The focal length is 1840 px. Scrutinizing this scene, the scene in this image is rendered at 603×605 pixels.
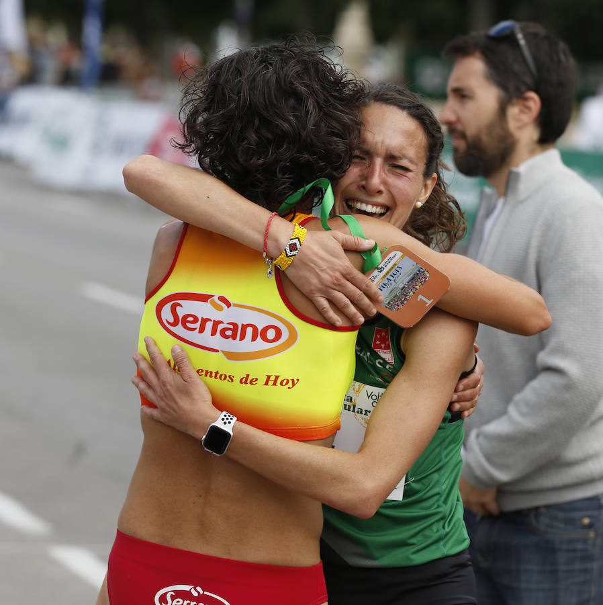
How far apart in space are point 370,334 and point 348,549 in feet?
1.94

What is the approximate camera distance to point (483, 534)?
594cm

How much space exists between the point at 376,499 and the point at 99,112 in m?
29.6

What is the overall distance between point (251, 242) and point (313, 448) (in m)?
0.45

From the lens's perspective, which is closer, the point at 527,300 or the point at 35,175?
the point at 527,300

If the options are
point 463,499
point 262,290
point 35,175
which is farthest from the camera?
point 35,175

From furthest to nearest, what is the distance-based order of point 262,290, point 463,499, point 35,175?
1. point 35,175
2. point 463,499
3. point 262,290

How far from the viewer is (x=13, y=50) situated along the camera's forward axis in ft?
144

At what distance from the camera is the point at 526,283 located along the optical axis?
5.78m

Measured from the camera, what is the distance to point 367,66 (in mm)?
49156

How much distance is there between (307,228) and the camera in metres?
3.94

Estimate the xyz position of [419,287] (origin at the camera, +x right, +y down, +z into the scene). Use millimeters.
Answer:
(246, -32, 3842)

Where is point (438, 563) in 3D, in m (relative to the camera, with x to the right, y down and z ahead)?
(0.33, 0.63, 4.44)

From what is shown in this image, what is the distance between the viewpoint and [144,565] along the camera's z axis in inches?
158

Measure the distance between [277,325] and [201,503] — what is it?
48 centimetres

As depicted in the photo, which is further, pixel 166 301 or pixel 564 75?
pixel 564 75

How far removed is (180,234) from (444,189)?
3.94 ft

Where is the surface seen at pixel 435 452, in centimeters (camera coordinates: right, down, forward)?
(32, 36, 443)

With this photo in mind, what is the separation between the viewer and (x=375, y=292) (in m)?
3.83

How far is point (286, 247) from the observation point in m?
3.77

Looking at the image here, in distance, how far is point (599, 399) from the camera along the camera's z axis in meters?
5.46

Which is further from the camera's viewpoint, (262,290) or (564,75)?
(564,75)

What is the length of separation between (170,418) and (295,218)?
1.68 ft
